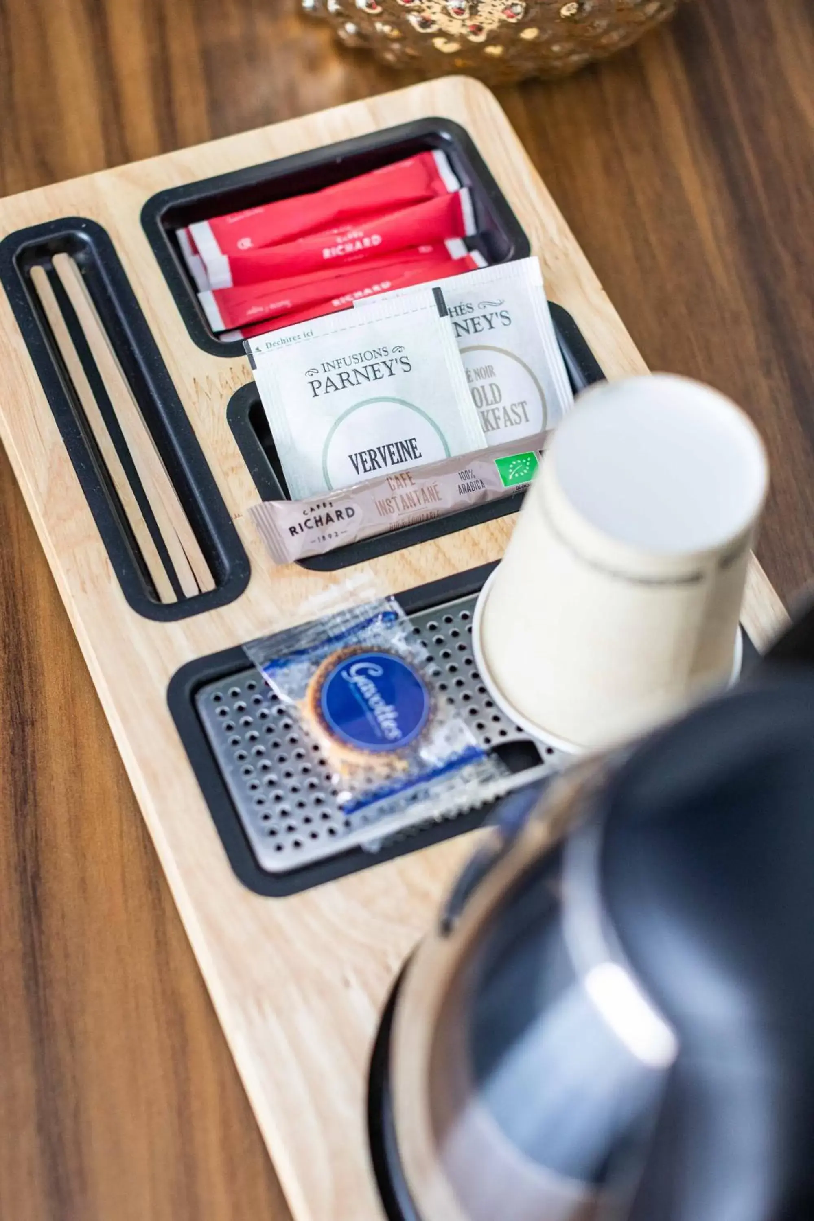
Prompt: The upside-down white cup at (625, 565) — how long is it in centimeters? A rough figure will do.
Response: 10 cm

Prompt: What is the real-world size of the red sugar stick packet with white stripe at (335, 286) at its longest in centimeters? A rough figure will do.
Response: 9 cm

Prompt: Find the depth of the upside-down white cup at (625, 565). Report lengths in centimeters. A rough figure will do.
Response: 50 cm

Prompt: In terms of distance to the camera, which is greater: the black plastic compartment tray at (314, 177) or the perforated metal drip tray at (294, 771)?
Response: the black plastic compartment tray

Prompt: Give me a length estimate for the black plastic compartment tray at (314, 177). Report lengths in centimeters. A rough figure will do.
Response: 12 cm

